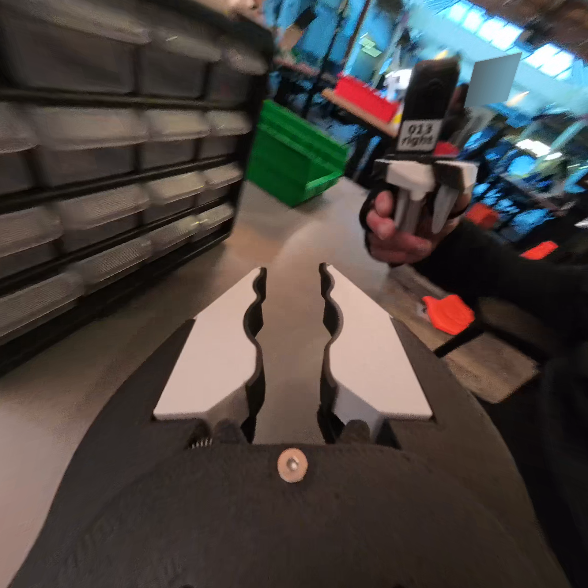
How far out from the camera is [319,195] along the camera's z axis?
0.591 meters

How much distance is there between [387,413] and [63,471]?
0.195 meters

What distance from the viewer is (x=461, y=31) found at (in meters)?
4.731

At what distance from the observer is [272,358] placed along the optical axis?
24.9 cm

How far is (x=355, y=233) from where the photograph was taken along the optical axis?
1.707 ft

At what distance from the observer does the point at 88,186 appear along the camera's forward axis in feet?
0.490

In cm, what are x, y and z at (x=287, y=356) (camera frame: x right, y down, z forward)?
(-0.7, 6.5, 25.8)

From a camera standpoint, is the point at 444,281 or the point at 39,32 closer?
the point at 39,32

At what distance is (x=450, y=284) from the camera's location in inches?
15.17

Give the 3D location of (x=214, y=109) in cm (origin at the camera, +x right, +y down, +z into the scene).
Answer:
(-6.6, -15.3, 20.5)

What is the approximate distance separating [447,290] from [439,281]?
0.024 meters

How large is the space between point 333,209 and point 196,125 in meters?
0.415

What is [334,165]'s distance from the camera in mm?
590

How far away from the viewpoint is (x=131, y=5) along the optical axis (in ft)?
0.373

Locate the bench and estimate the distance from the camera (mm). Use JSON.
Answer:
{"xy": [286, 242], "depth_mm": 400}

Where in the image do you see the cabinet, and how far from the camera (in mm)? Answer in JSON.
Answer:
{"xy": [121, 152], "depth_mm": 158}

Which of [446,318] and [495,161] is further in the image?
[495,161]

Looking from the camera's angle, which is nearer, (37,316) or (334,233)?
(37,316)
